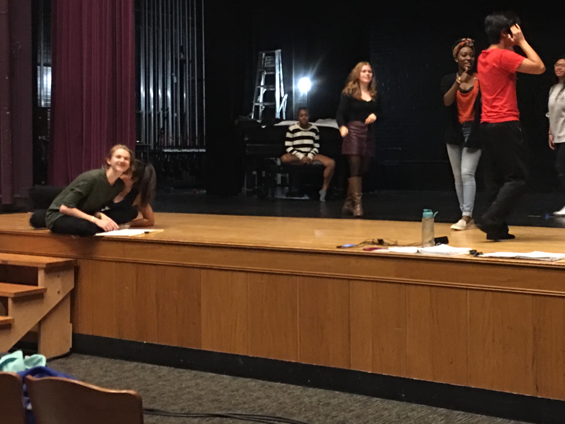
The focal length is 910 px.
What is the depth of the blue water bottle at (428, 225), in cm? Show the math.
Edge pixels: (428, 208), (427, 246)
Actual size: about 20.5 cm
Apparent size = sqrt((428 - 427)^2 + (246 - 208)^2) = 38 px
Distance = focal length * actual size / apparent size = 910 * 20.5 / 38 = 490.9 cm
